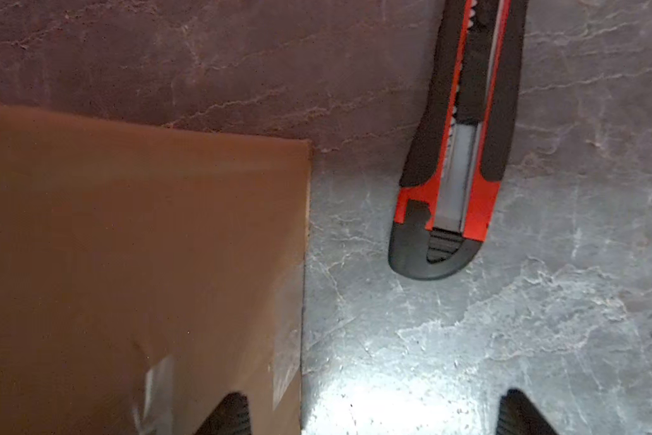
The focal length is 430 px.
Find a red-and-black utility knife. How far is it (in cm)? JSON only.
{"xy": [453, 172], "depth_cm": 17.4}
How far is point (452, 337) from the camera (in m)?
0.19
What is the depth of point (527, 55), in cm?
18.2
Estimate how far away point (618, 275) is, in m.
0.18
